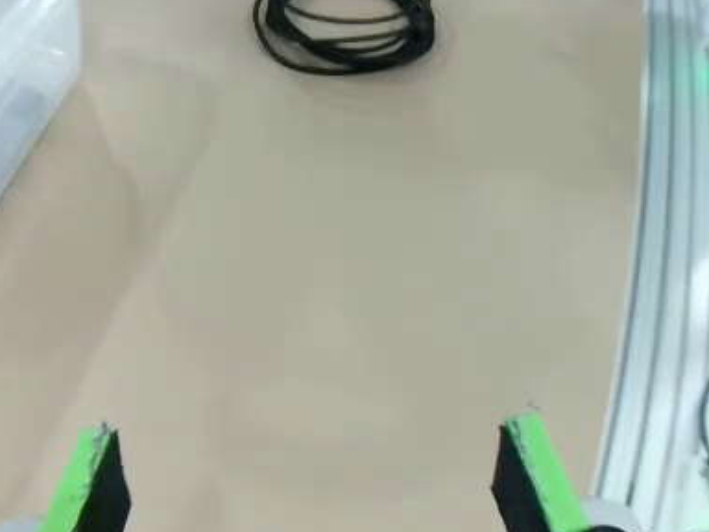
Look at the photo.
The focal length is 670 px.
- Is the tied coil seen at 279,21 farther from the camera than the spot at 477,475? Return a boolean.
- true
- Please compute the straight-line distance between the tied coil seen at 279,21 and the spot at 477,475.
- approx. 342 millimetres
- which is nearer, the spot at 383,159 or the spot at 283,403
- the spot at 283,403
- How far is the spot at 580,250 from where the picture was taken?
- approx. 423 millimetres
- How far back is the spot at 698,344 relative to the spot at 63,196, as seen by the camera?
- approx. 184 millimetres
